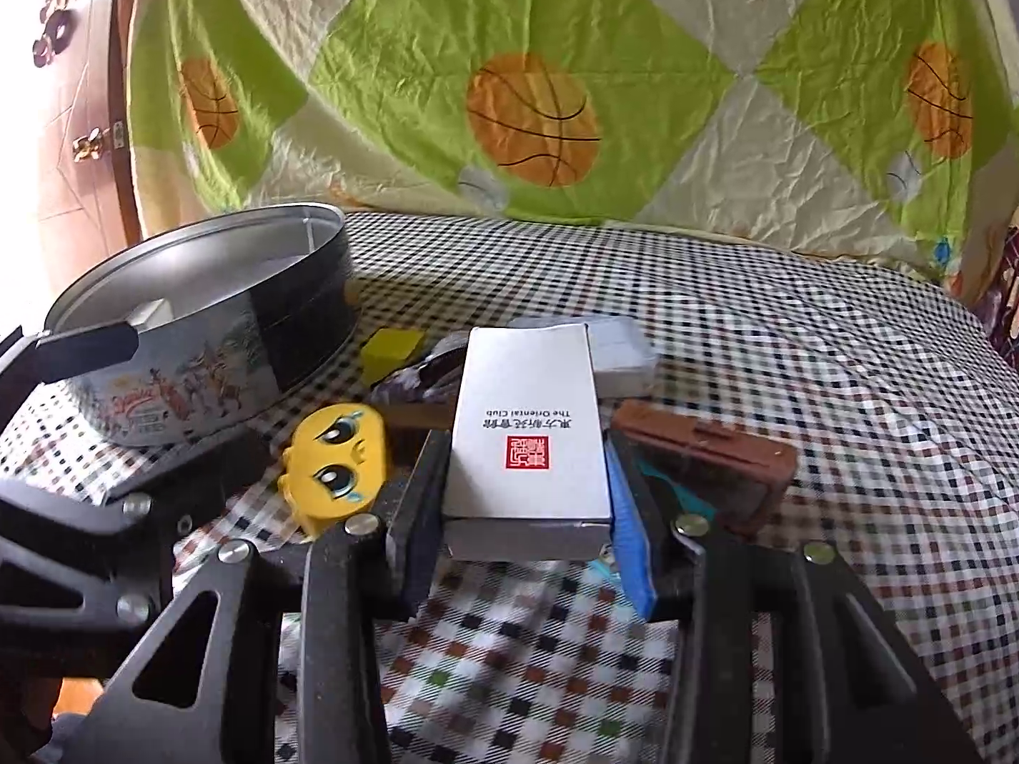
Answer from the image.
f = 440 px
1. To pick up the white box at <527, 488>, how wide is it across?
39 millimetres or so.
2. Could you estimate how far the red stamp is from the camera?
The red stamp sits about 109 millimetres away.
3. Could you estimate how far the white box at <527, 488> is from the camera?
Somewhere near 100 millimetres.
